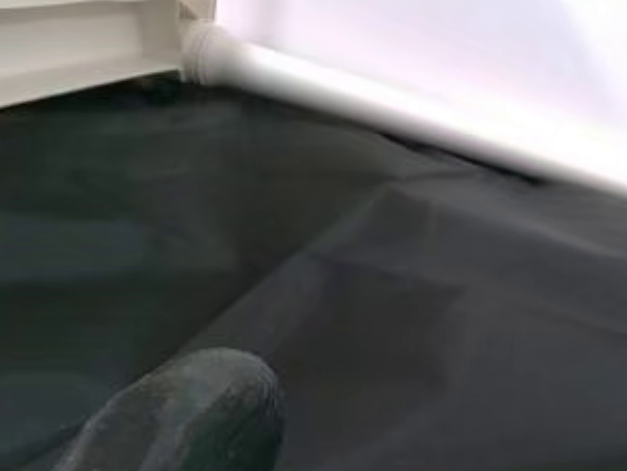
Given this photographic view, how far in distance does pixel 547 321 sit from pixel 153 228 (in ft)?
0.537

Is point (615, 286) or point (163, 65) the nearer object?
point (615, 286)

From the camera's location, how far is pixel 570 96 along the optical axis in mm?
604

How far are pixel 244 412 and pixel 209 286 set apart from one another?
0.729 feet

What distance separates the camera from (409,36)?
2.141 ft

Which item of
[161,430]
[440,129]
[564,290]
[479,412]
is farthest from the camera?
[440,129]

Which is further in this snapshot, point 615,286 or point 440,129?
point 440,129

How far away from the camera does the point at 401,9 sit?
2.137ft

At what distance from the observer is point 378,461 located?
8.47 inches

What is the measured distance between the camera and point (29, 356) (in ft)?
0.800

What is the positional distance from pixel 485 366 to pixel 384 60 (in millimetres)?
429

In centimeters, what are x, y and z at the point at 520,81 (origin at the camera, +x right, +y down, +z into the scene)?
(15.4, -11.5, 61.9)

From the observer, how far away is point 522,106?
621 mm

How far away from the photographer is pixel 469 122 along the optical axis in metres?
0.622

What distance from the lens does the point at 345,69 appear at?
26.85 inches

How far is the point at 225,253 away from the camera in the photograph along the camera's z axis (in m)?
0.338

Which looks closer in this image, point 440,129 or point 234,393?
point 234,393

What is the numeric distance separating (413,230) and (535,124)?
10.45 inches

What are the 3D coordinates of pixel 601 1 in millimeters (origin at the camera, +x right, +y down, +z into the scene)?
(203, -166, 584)

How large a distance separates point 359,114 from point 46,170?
0.306 m

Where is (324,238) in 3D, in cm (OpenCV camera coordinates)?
(0.5, 0.2, 36.9)

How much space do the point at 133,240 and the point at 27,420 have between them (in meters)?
0.127

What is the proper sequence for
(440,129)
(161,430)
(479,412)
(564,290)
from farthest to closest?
(440,129) > (564,290) > (479,412) > (161,430)
